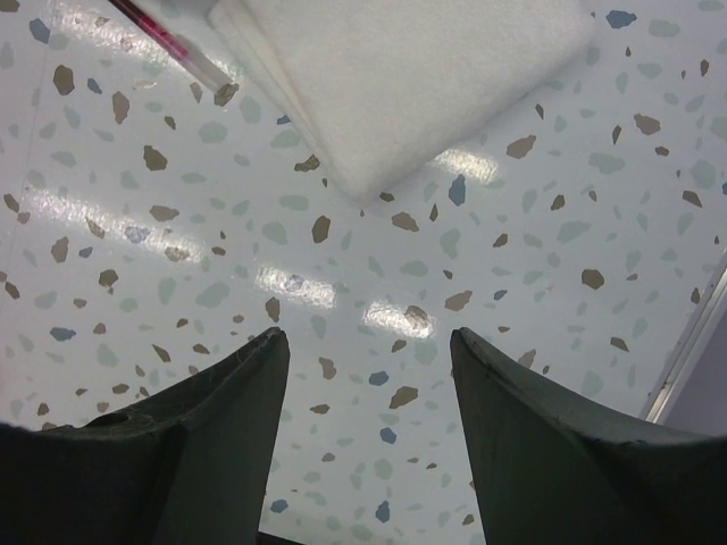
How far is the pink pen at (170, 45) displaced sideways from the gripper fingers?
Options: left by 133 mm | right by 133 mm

left by 133 mm

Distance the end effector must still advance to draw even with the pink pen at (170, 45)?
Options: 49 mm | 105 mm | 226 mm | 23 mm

226 mm

